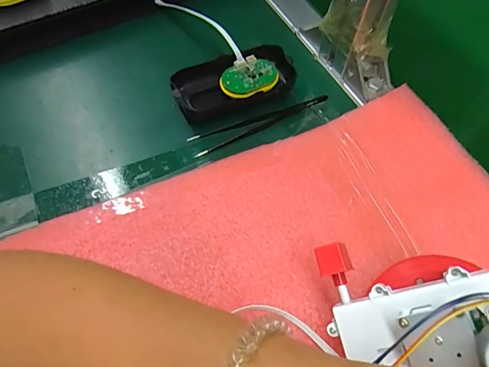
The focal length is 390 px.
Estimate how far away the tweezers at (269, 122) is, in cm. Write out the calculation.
Edge pixels: (203, 150), (326, 100)
Physical size across the line of sight ≈ 11.8 cm
Size in the image = sqrt((326 - 203)^2 + (150 - 100)^2) = 133 px
Distance from the camera = focal length * physical size / size in the image = 390 * 11.8 / 133 = 34.6 cm
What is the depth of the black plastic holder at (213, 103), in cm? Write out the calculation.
Edge pixels: (175, 101), (293, 61)
Physical size across the line of sight ≈ 11.3 cm
Size in the image = sqrt((293 - 175)^2 + (101 - 61)^2) = 125 px
Distance from the camera = focal length * physical size / size in the image = 390 * 11.3 / 125 = 35.3 cm
